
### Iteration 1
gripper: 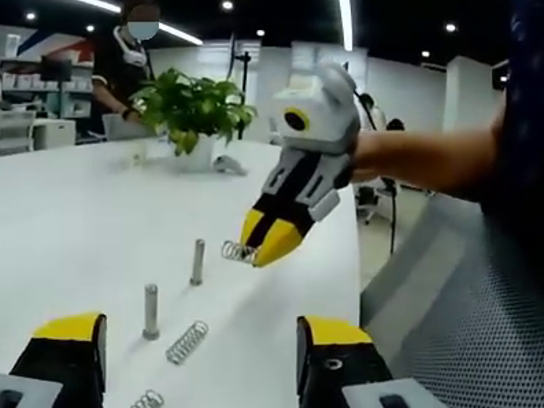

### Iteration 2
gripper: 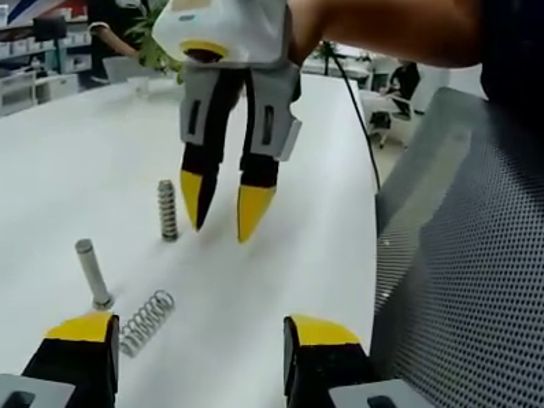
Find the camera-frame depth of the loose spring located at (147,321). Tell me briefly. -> It's about 17.6 centimeters away.
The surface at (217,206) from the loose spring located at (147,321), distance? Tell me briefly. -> The distance is about 16.5 centimeters.
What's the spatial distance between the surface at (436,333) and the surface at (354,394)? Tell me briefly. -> ~13.8 centimeters
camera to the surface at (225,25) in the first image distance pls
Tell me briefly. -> That's 441.4 centimeters.
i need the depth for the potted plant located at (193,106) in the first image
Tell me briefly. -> About 80.9 centimeters.
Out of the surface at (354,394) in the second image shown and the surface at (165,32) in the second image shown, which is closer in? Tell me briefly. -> Closer: the surface at (354,394) in the second image shown
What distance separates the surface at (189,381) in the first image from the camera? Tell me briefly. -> Somewhere near 20.4 centimeters.
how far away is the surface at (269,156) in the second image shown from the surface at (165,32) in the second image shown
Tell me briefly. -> Approximately 10.5 centimeters.
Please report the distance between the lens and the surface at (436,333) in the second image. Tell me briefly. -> Estimated at 16.1 centimeters.
